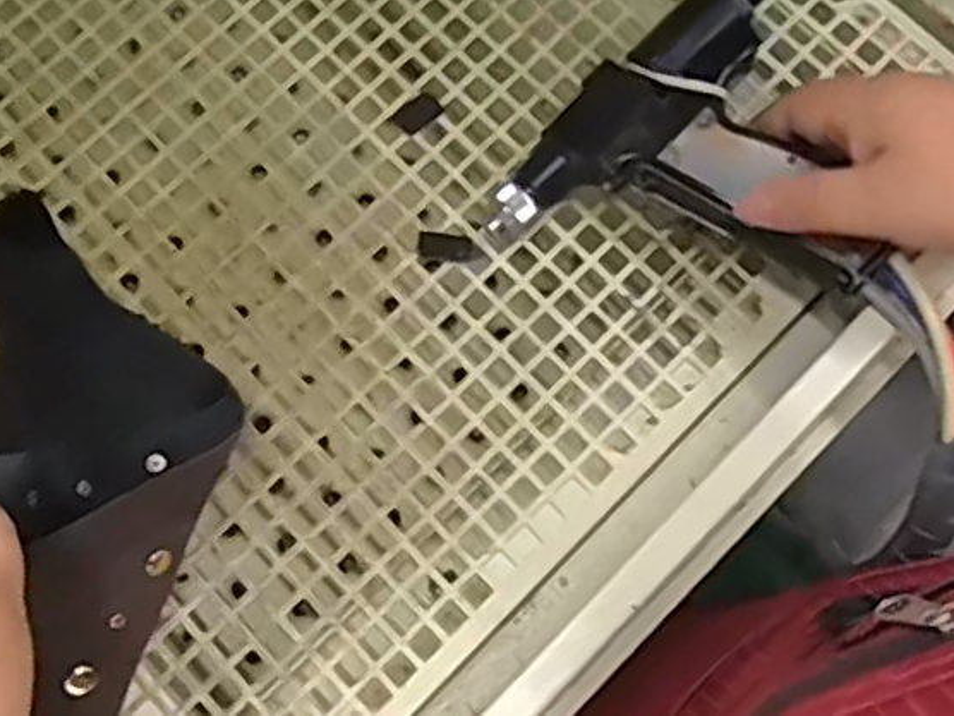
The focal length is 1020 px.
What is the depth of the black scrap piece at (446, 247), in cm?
43.3
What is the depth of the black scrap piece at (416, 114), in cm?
44.5
